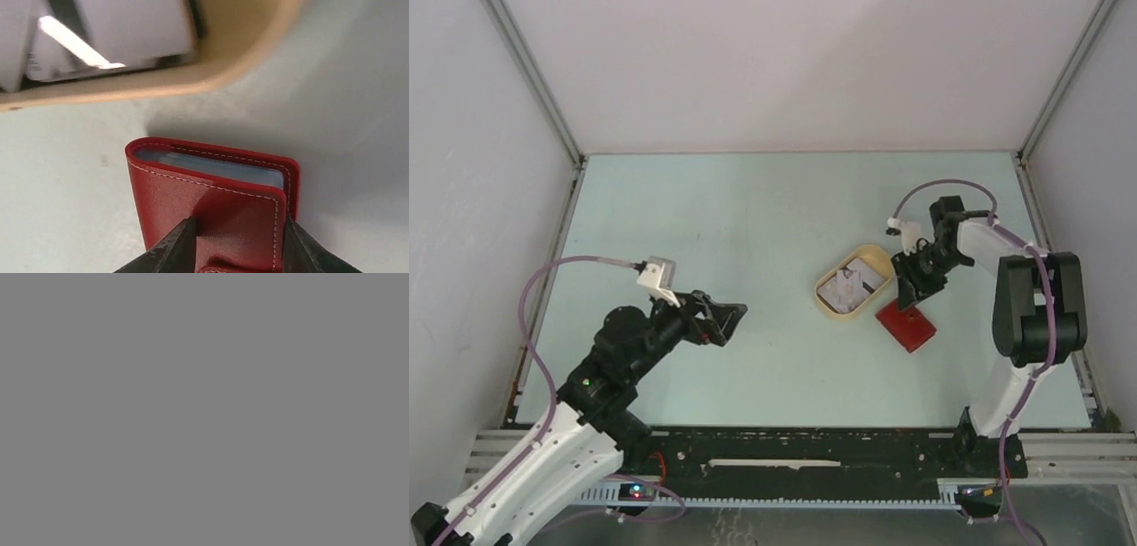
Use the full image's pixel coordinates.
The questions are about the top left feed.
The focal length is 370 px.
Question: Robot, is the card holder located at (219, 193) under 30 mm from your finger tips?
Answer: yes

